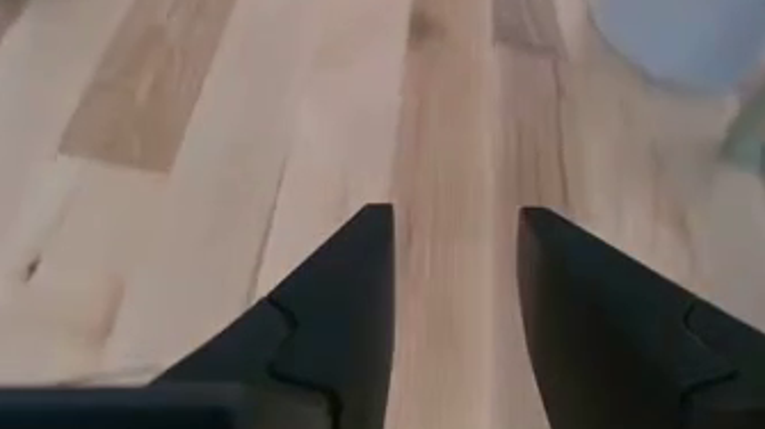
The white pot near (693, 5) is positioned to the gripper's right.
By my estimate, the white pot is 13.8 in from the camera.
